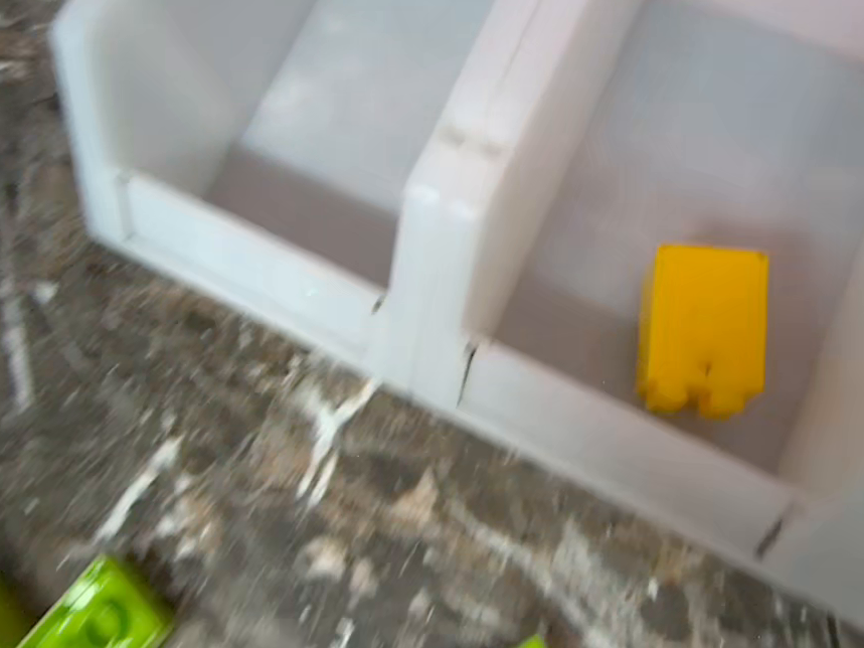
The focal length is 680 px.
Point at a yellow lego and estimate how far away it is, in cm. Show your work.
Position in the image: (705, 297)
Opposite edges: (639, 328), (766, 335)
Apparent size = sqrt((766 - 639)^2 + (335 - 328)^2) = 127 px
True size ≈ 3.5 cm
Depth = focal length * true size / apparent size = 680 * 3.5 / 127 = 18.7 cm
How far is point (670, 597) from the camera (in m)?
0.211
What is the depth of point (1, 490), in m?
0.241
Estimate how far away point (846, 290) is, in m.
0.220
